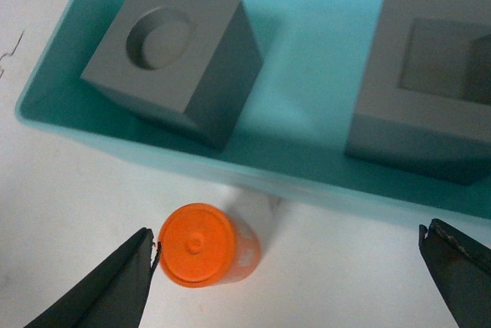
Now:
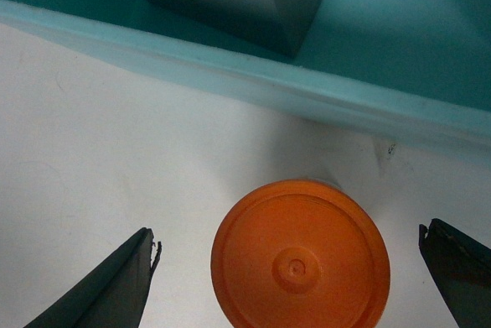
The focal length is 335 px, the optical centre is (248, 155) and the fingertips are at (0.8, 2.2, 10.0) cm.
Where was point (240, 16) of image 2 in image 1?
[188, 131]
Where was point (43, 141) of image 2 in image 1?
[63, 206]
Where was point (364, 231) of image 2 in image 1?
[224, 224]
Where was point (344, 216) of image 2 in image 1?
[217, 219]
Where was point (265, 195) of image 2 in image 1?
[184, 210]
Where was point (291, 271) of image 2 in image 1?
[192, 245]
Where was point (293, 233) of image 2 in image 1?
[195, 228]
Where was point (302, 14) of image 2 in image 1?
[221, 129]
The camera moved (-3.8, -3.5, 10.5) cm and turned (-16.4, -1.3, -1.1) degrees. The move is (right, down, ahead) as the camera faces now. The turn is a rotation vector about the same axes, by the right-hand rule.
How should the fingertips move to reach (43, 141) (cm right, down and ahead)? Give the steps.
In image 1: (63, 206)
Lens distortion: small
With the camera's turn undone = (63, 206) rotated by (16.4, 1.3, 1.1) degrees = (73, 106)
Parallax in y = 106 - 141 = -35 px
Pixels from centre = 106 - 155 = -49 px
Depth = (focal length × move down - pixels from centre × move ahead) / parallax = (335 × (-3.5) - (-49) × 10.5) / (-35) = (-1172.5 - (-514.5)) / (-35) = -658 / (-35) = 18.8 cm
Right of the camera = (x - centre x) × depth / focal length = (43 - 248) × 18.8 / 335 = -11.5 cm
Down from the camera = (y - centre y) × depth / focal length = (141 - 155) × 18.8 / 335 = -0.8 cm
From the fingertips = (right, down, depth) - fingertips = (-11.5, -0.8, 18.8) - (0.8, 2.2, 10.0) = (-12.3, -3.0, 8.8) cm
Between the fingers? no
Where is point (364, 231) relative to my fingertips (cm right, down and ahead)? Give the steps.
In image 1: (224, 224)
Lens distortion: small
With the camera's turn undone = (224, 224) rotated by (16.4, 1.3, 1.1) degrees = (232, 127)
Parallax in x = 232 - 364 = -132 px
Pixels from centre = 232 - 248 = -16 px
Depth = (focal length × move right - pixels from centre × move ahead) / parallax = (335 × (-3.8) - (-16) × 10.5) / (-132) = (-1273 - (-168)) / (-132) = -1105 / (-132) = 8.4 cm
Right of the camera = (x - centre x) × depth / focal length = (364 - 248) × 8.4 / 335 = 2.9 cm
Down from the camera = (y - centre y) × depth / focal length = (231 - 155) × 8.4 / 335 = 1.9 cm
From the fingertips = (right, down, depth) - fingertips = (2.9, 1.9, 8.4) - (0.8, 2.2, 10.0) = (2.1, -0.3, -1.6) cm
Between the fingers? maybe
